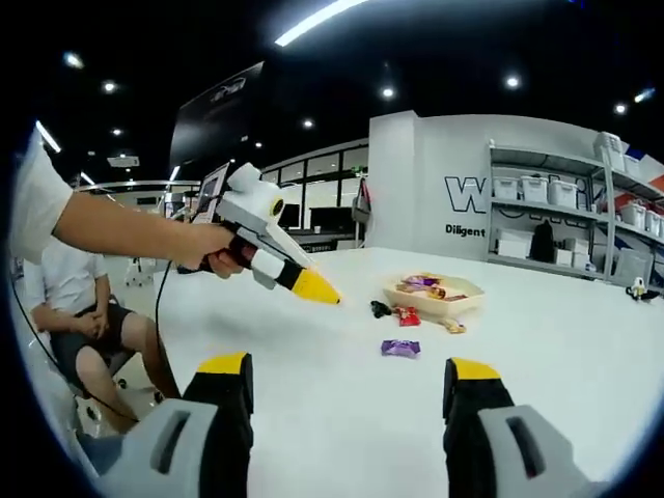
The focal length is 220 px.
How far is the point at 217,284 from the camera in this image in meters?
0.423

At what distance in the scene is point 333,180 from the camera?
397.3 centimetres

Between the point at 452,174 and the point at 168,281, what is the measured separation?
9.433 ft

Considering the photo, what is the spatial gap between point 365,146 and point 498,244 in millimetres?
2772

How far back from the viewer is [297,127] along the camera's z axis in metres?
3.442

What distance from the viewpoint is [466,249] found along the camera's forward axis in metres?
2.402

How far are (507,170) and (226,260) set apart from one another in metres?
2.799

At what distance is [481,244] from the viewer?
2.269m

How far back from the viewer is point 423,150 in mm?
2538

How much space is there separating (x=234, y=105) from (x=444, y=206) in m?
2.539

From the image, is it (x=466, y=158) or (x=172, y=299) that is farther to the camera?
(x=466, y=158)

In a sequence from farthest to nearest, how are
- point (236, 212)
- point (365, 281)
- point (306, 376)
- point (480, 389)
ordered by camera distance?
1. point (365, 281)
2. point (236, 212)
3. point (306, 376)
4. point (480, 389)

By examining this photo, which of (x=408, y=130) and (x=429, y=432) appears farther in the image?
(x=408, y=130)

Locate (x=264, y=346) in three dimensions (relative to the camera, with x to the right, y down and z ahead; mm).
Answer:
(-91, 97, 220)

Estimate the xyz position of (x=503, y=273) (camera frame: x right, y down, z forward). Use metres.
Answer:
(0.612, 0.053, 0.684)

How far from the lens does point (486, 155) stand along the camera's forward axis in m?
2.045

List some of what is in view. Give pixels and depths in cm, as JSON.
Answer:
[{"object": "candy", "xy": [399, 347], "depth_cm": 21.8}]

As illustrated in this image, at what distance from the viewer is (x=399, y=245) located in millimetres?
2655
